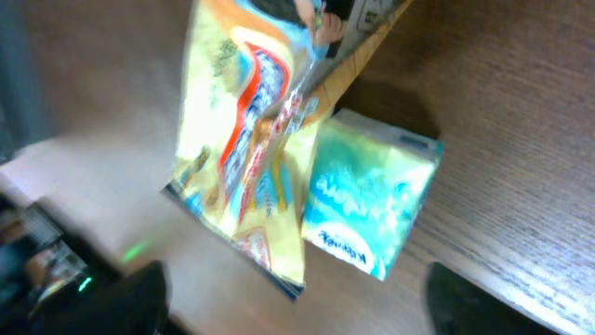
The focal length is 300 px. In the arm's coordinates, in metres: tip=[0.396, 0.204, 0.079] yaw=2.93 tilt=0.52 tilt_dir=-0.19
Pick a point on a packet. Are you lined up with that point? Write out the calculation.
Packet: pixel (376, 161)
Where the gripper would land: (357, 195)
Gap right in the picture ≈ 0.007 m
Gap up in the picture ≈ 0.018 m
Picture right, in the arm's axes = (cos(yaw), sin(yaw)) = (cos(2.93), sin(2.93)) = (-0.978, 0.210)
Picture up, in the arm's axes = (-sin(yaw), cos(yaw)) = (-0.210, -0.978)
Move = gap right × picture right + gap up × picture up = 0.007 × (-0.978, 0.210) + 0.018 × (-0.210, -0.978) = (-0.011, -0.016) m
New position = tip + move = (0.396, 0.204) + (-0.011, -0.016) = (0.385, 0.188) m
Length of the move = √((-0.011)² + (-0.016)²) = 0.019 m
Lined up (within 0.02 m)? 0.019 < 0.02, so yes
